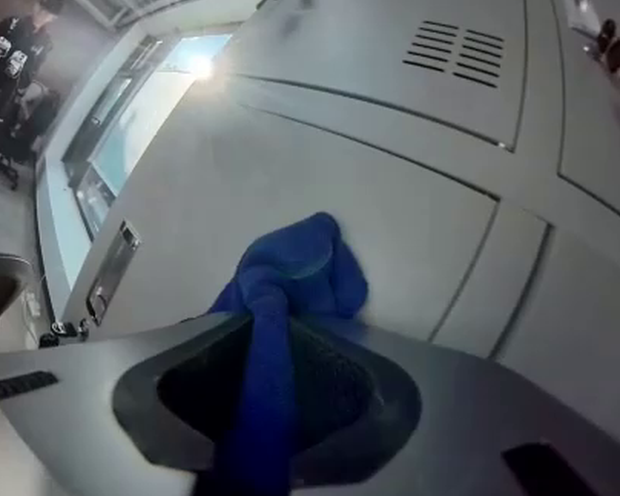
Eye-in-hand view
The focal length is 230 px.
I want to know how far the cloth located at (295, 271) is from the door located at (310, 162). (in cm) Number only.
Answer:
6.8
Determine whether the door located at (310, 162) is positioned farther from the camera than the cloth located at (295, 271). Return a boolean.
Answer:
True
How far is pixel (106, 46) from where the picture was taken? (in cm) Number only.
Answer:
183.7
